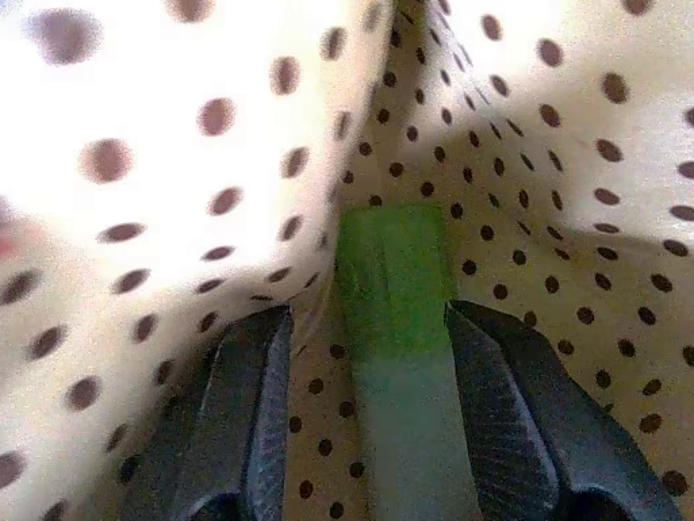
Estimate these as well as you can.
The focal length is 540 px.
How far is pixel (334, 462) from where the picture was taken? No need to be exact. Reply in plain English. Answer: Estimated at 0.12 metres.
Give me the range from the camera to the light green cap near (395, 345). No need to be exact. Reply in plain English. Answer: It's about 0.11 metres away.
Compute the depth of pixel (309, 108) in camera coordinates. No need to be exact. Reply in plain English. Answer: Roughly 0.07 metres.
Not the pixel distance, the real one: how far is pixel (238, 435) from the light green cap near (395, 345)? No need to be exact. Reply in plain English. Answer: Roughly 0.05 metres.
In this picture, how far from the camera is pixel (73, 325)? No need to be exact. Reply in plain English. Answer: About 0.06 metres.
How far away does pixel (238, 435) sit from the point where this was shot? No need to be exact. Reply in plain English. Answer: 0.06 metres.
